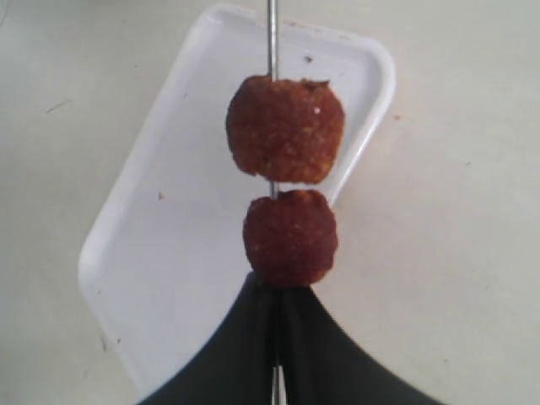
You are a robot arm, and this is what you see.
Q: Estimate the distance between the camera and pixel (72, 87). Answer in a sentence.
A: It's about 45.8 cm away.
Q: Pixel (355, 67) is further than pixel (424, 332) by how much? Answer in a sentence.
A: Pixel (355, 67) is farther by 5.1 cm.
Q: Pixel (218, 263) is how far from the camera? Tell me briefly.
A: Approximately 26.0 cm.
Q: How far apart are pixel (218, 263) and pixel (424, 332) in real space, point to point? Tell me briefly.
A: Looks like 12.9 cm.
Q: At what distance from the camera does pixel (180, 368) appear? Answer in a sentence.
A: I'd estimate 26.1 cm.
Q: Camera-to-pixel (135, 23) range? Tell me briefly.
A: Roughly 40.5 cm from the viewpoint.
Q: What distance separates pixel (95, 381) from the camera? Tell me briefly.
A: Approximately 31.5 cm.
